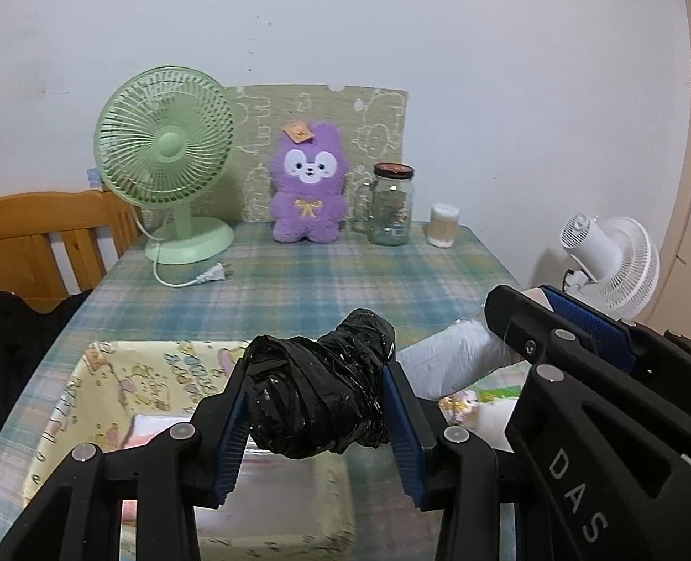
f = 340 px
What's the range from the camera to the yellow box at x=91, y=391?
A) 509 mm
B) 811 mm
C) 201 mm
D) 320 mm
C
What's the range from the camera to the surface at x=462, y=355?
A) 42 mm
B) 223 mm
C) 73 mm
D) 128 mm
D
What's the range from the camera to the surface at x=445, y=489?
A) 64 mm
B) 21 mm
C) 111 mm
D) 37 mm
A
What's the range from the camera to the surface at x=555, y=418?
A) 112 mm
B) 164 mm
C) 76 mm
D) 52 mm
D
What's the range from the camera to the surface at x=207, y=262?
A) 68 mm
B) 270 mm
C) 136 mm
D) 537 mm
D
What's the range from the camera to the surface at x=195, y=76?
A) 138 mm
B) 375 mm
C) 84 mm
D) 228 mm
B
